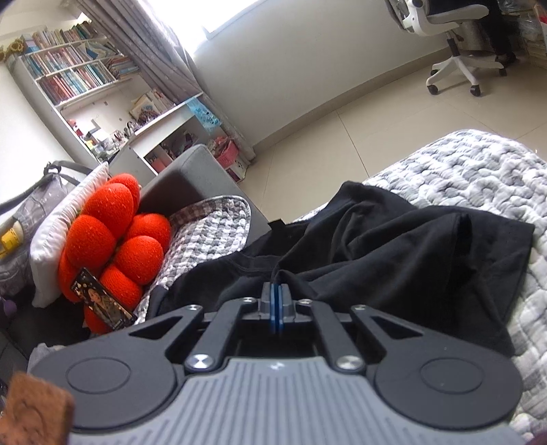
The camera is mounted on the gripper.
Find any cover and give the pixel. (479,178)
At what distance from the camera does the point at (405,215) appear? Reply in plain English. 0.18m or so.
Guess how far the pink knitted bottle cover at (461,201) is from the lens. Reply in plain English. I don't see any pink knitted bottle cover in this image.
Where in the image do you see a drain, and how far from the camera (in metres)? The camera can't see the drain from here.
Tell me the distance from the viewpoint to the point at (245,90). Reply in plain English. It's 1.82m away.
